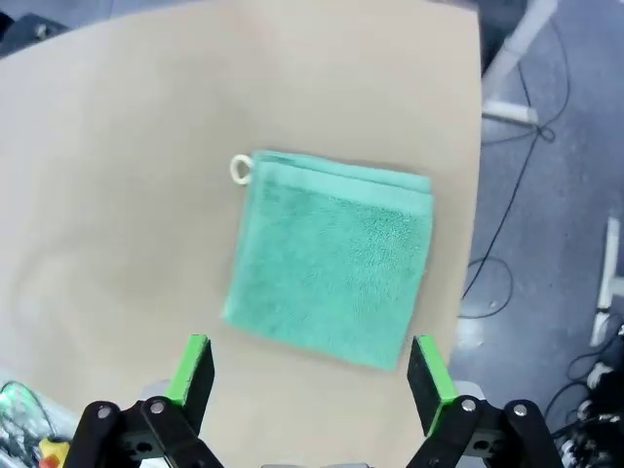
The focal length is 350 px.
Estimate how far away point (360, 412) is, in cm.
34.3
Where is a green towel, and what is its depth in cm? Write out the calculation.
Pixel: (334, 238)
Endpoints: (313, 349), (347, 164)
Size in the image = √((347 - 313)² + (349 - 164)²) = 188 px
Real size ≈ 17.3 cm
Distance = focal length · real size / size in the image = 350 · 17.3 / 188 = 32.2 cm
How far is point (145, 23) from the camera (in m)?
0.367
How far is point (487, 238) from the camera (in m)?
1.148
